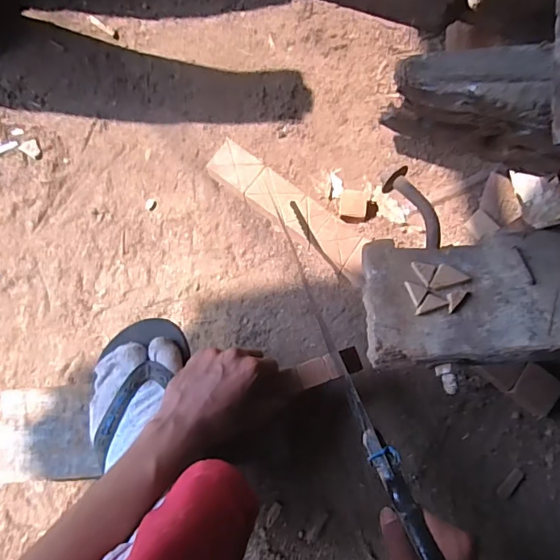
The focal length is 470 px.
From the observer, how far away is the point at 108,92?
29.02 inches

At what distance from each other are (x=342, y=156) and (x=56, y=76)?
0.422 meters

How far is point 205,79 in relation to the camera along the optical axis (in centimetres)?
75.1

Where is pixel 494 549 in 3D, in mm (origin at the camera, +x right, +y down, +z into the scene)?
(289, 362, 569)

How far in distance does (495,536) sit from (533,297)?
38.1 centimetres

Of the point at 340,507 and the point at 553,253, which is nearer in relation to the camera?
the point at 553,253

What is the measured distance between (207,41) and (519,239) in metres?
0.577

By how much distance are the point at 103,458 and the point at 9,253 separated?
1.135 ft

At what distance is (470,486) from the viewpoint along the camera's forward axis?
22.94 inches

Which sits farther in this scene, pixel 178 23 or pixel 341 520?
pixel 178 23

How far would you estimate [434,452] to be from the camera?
1.953 ft

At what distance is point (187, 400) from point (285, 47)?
56.1cm

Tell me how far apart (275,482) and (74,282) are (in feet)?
1.250

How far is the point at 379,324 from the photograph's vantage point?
39.0 cm

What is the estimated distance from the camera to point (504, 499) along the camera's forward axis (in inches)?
22.84

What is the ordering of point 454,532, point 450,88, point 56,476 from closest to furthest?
point 450,88
point 454,532
point 56,476

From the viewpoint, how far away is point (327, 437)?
608 millimetres

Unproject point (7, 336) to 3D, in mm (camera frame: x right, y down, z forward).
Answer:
(-355, 79, 645)

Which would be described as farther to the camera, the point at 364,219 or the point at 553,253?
the point at 364,219

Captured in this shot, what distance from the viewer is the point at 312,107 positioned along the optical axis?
722 mm

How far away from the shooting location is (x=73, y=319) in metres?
0.651

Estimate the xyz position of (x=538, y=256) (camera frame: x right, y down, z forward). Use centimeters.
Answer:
(23.3, -2.0, 40.6)

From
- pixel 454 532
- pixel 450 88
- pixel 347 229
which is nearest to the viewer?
pixel 450 88
